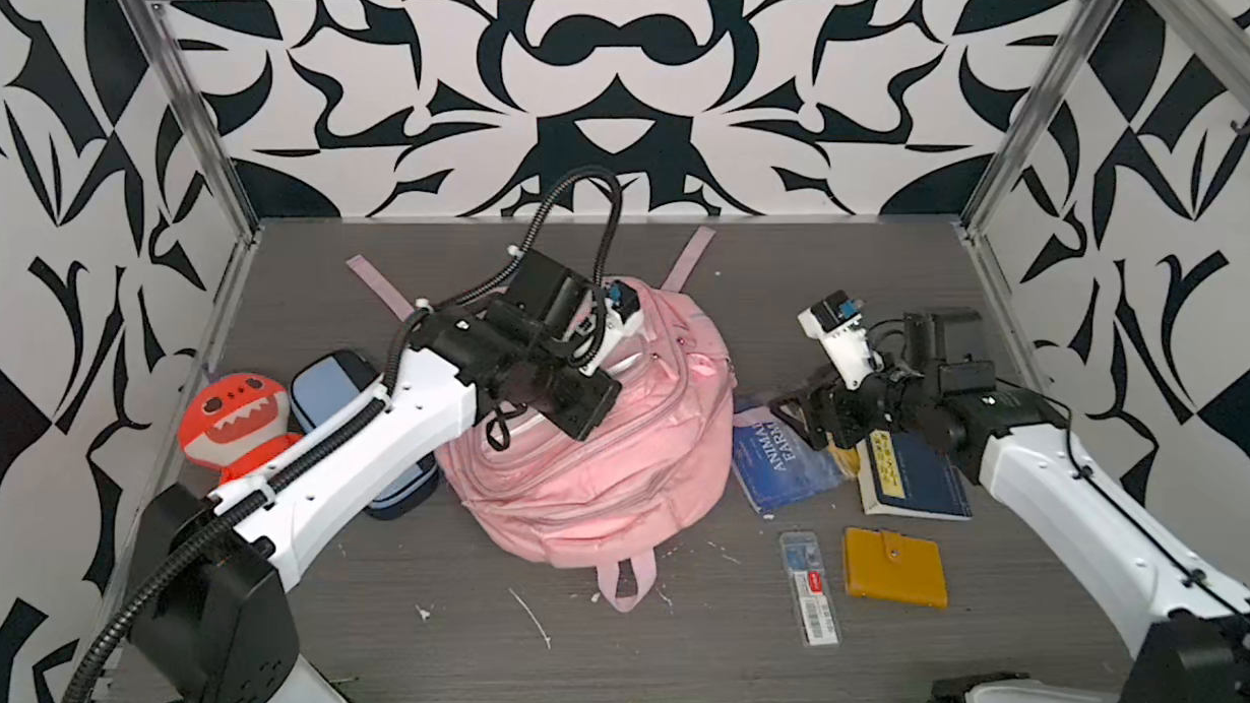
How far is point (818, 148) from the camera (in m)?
1.194
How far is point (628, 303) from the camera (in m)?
0.736
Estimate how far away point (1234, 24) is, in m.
0.795
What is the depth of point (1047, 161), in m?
1.115
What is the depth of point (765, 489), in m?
0.940
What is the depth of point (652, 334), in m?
0.959
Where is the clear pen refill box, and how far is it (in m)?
(808, 583), 0.855 m
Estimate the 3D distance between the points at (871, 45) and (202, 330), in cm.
106.0
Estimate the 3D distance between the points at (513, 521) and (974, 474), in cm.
43.7
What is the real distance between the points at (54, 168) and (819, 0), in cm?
93.6
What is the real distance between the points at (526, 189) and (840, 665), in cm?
79.7
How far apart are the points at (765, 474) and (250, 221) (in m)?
0.904
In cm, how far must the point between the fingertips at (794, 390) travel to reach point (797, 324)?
10.4
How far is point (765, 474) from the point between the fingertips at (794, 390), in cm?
14.3
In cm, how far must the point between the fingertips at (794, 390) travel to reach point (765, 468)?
14.4
